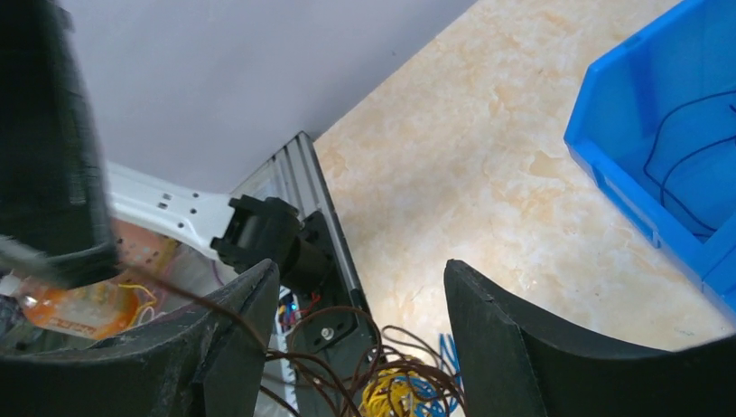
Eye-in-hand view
- What is the depth value of point 120,317? (in cm) A rough figure will do. Digits only.
= 71
- Point 504,49: how much farther than point 359,317? (in cm) A rough figure will do. Digits only.
= 7
- which of point 369,233 and point 314,127 does the camera see from farther away
= point 314,127
- Please tell me the depth of point 253,384 as seen from the camera. (in cm) A rough figure will do. Digits only.
= 12
- Looking at this photo, what's the depth of point 97,212? (in cm) A rough figure will do. Digits only.
= 9
